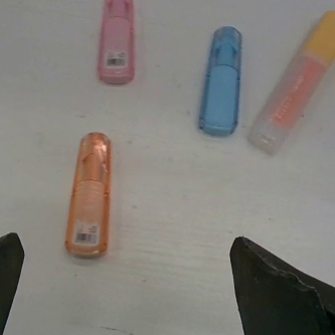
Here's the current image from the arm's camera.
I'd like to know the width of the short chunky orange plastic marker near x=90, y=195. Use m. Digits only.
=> 0.026
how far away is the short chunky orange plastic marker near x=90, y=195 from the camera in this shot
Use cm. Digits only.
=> 25.9
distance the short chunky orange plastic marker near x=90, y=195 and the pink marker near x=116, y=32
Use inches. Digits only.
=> 5.0
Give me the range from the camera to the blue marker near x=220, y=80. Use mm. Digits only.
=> 278
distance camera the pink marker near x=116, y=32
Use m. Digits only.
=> 0.290
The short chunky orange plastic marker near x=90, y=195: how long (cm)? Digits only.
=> 8.6
